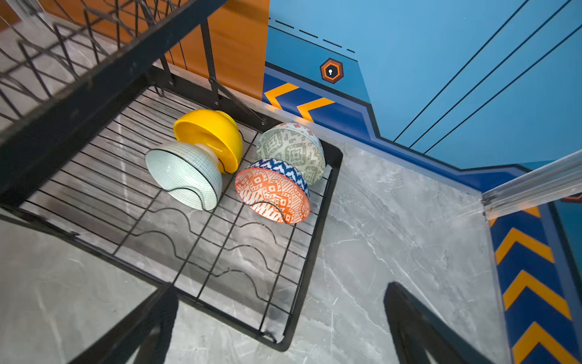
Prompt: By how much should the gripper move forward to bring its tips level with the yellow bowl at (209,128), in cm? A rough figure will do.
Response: Still 22 cm.

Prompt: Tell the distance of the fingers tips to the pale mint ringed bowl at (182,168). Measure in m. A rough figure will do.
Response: Around 0.29 m to the pale mint ringed bowl at (182,168).

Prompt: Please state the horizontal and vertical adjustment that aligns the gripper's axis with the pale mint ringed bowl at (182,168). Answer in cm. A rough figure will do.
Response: The in-plane displacement from the gripper axis to the pale mint ringed bowl at (182,168) amounts to 16 cm to the left and 5 cm down.

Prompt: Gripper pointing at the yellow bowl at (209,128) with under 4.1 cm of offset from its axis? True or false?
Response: False.

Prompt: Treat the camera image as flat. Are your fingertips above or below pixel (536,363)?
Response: The fingertips appear above pixel (536,363) in the camera image.

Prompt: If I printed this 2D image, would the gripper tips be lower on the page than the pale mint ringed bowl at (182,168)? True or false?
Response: True.

